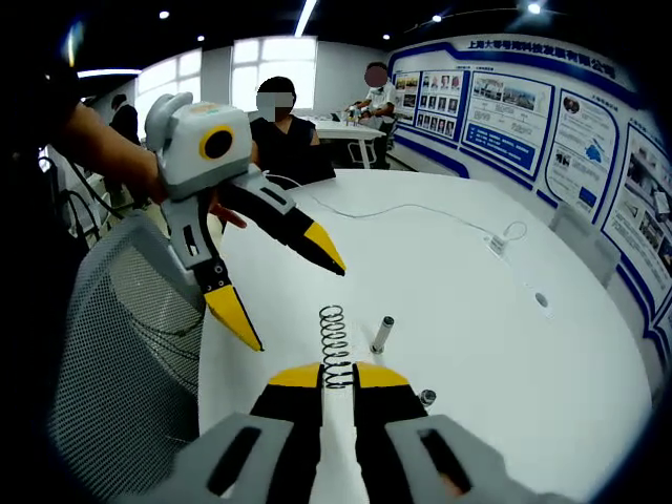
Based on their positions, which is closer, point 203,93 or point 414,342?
point 414,342

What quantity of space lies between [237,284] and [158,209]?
112.12 inches

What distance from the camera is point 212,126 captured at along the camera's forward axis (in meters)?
0.107

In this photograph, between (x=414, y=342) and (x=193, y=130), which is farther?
(x=414, y=342)

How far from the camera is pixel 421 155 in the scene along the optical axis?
314.5 cm

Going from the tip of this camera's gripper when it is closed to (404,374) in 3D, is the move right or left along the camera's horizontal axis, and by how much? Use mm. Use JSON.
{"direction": "right", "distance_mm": 69}

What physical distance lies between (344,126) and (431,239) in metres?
2.257

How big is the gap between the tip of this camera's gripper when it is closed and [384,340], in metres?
0.112

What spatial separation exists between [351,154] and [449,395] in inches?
93.72

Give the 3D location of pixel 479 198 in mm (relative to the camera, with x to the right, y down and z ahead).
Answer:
(534, -235, 704)

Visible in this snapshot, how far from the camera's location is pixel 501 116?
4.912 feet

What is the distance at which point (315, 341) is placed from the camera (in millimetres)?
247

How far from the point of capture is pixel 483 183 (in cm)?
92.0

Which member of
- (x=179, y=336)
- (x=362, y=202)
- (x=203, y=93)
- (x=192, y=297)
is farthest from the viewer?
(x=203, y=93)

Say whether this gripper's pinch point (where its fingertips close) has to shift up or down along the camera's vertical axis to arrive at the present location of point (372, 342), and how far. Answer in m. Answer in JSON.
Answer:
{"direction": "down", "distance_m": 0.038}

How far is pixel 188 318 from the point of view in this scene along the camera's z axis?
255 millimetres

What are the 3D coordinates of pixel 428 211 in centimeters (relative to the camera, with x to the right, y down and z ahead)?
(23.6, -12.9, 54.4)

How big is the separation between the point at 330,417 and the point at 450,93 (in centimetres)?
339.9

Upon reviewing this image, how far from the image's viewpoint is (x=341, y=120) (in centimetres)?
277.3

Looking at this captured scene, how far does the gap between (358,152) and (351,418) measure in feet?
7.876

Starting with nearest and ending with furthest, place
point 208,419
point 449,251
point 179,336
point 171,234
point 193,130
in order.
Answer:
1. point 193,130
2. point 171,234
3. point 208,419
4. point 179,336
5. point 449,251

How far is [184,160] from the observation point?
4.27 inches

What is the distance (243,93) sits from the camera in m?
3.015

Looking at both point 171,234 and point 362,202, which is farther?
point 362,202

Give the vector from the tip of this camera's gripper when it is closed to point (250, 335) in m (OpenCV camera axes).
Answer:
(-0.064, -0.012, 0.008)

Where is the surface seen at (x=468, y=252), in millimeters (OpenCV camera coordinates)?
(275, -16, 416)

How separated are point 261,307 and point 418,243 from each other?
1.034ft
